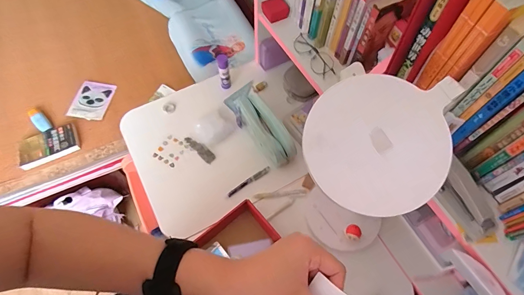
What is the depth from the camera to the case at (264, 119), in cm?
82.8
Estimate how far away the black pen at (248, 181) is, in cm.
77.1
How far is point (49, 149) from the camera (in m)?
0.98
